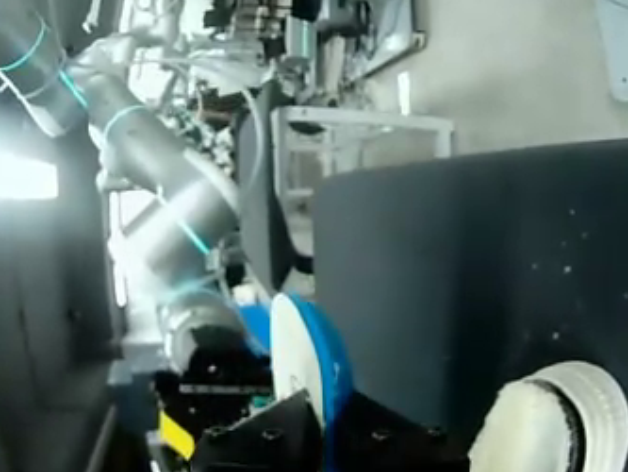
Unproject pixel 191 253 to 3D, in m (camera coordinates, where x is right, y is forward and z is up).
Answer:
(-0.144, 0.454, -0.020)

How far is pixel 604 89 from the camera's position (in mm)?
756

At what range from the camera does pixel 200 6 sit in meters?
3.189

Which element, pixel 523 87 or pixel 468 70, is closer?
pixel 523 87

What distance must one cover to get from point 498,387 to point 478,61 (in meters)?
1.324

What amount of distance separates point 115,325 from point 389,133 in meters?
4.537

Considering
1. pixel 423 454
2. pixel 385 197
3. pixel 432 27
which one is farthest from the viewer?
pixel 432 27

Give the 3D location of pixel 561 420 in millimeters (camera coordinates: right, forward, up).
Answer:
(113, 143, -84)

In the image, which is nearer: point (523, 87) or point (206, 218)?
point (206, 218)

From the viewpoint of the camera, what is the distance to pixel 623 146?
15.6cm

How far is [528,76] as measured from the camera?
1024 mm

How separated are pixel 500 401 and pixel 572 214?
112mm

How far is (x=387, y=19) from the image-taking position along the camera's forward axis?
5.665 feet

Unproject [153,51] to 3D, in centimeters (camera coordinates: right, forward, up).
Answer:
(-71.4, 153.8, 82.2)

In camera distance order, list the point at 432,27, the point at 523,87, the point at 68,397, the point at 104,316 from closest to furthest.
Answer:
1. the point at 523,87
2. the point at 432,27
3. the point at 68,397
4. the point at 104,316

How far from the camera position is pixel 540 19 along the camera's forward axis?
0.928 metres

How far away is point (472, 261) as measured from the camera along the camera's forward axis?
289mm

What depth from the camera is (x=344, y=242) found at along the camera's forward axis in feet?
1.908

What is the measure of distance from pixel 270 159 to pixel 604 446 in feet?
4.089

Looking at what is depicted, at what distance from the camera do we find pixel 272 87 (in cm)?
127.3

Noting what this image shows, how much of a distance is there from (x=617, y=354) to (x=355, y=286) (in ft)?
1.298

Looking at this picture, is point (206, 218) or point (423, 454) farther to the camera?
point (206, 218)

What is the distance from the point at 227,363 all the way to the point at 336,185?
344 millimetres
